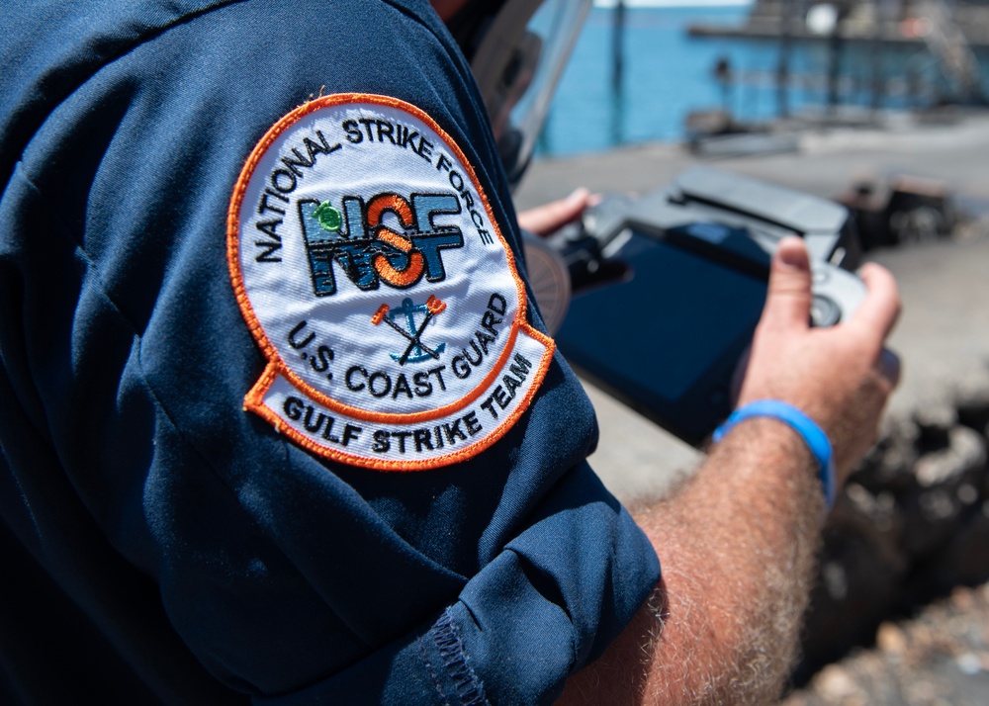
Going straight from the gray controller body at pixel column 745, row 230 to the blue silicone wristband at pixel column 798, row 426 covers 17.3 cm.
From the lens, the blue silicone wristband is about 72.4 cm away.
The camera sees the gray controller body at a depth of 84.1 cm.
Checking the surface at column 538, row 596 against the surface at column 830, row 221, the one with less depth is the surface at column 538, row 596.
